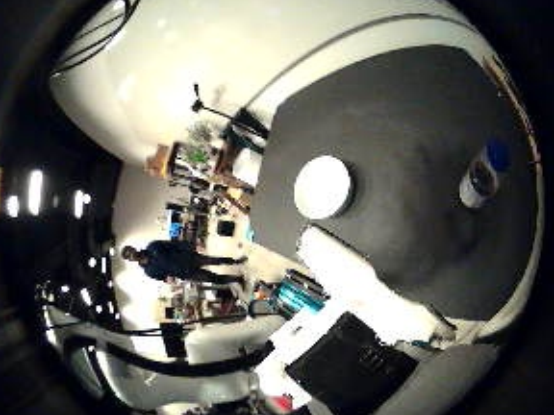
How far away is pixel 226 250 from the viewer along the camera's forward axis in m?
3.365

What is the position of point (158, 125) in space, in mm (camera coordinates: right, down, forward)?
(-1499, -1020, 1398)

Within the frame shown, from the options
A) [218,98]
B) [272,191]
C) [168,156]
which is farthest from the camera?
[168,156]

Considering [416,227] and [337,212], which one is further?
[337,212]

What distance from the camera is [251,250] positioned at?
2.506m

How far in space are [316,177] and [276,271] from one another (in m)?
1.756

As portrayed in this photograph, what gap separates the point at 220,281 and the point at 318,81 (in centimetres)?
266.1

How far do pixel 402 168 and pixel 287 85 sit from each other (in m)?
0.823

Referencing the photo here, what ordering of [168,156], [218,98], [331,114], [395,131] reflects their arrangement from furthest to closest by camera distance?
[168,156] → [218,98] → [331,114] → [395,131]

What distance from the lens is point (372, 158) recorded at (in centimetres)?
36.3

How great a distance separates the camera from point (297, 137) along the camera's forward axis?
0.653 metres

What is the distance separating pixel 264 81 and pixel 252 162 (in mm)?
650

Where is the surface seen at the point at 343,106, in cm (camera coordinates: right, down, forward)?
(25.5, -39.0, 47.0)

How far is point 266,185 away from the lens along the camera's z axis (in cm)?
76.0

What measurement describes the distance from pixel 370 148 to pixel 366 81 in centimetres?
31.6

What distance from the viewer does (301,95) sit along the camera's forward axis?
2.347 ft

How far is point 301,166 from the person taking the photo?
1.944 ft

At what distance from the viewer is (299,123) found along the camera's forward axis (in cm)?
66.6

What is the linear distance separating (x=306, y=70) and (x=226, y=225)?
2.924 metres

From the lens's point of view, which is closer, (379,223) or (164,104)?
(379,223)

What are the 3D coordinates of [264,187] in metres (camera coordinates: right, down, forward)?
(-0.065, -0.105, 0.770)

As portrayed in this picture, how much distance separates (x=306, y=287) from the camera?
0.552 m

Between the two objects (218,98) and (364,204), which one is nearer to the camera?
(364,204)
